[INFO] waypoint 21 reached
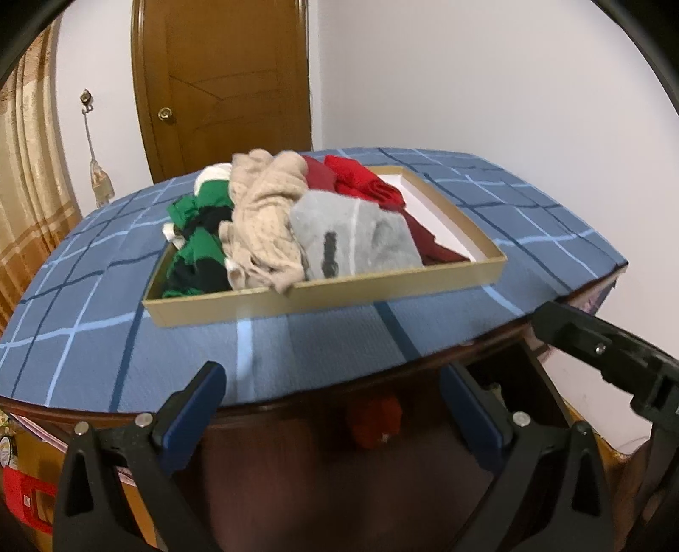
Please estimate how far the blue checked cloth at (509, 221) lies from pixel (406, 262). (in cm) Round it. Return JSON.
{"estimate_cm": 25}
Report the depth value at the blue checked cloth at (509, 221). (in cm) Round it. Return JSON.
{"estimate_cm": 30}
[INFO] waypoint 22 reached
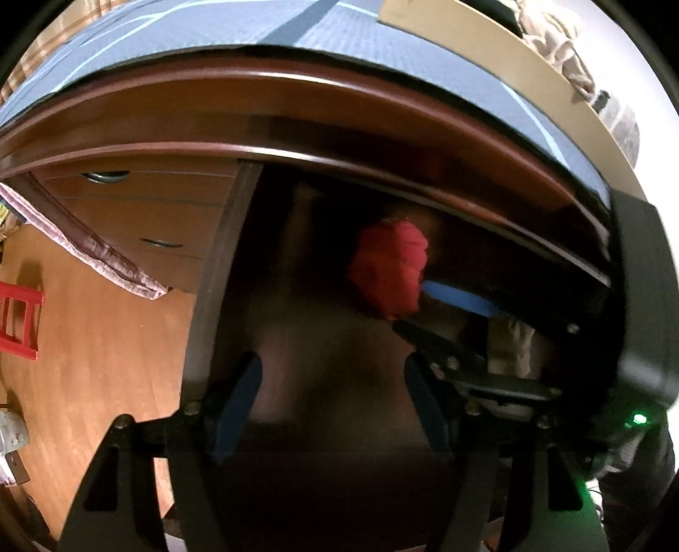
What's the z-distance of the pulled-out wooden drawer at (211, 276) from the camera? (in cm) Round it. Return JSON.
{"estimate_cm": 9}
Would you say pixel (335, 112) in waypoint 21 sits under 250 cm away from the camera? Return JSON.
{"estimate": true}
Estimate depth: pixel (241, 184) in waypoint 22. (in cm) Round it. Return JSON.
{"estimate_cm": 10}
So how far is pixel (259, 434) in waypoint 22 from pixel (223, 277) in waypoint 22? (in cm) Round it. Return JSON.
{"estimate_cm": 10}
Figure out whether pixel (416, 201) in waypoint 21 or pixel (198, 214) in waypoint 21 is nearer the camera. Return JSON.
{"estimate": "pixel (198, 214) in waypoint 21"}
